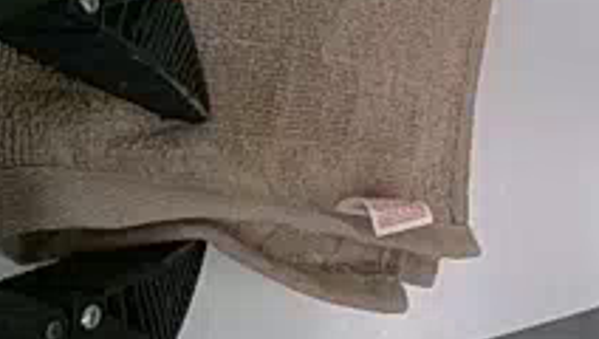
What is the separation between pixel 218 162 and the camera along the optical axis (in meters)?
0.221

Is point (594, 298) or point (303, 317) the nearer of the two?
point (303, 317)

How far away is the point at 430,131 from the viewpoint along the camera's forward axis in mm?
268

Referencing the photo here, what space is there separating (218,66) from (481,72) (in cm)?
13.3

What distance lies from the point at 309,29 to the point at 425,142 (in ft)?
0.243

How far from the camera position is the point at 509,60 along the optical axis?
29.7 cm

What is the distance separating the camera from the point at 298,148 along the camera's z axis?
0.235 m

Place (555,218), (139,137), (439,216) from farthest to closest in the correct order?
(555,218)
(439,216)
(139,137)

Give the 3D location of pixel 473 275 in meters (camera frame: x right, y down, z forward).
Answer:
(0.087, 0.053, 0.298)

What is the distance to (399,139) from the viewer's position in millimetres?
259

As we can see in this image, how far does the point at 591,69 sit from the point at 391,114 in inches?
6.24

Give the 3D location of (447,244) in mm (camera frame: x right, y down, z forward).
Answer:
(67, 34, 270)

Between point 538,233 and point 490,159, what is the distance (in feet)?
0.197

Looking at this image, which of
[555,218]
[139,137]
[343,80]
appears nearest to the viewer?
[139,137]

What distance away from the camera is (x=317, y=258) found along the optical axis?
0.244 metres

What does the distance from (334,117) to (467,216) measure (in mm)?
89

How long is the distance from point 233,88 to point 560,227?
214 millimetres

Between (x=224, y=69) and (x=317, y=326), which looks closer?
(x=224, y=69)

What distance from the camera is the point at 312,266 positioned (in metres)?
0.242

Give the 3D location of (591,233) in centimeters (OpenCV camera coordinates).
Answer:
(17.8, 3.9, 35.0)

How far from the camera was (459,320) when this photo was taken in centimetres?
29.6

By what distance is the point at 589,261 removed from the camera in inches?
13.86

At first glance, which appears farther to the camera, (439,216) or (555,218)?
(555,218)
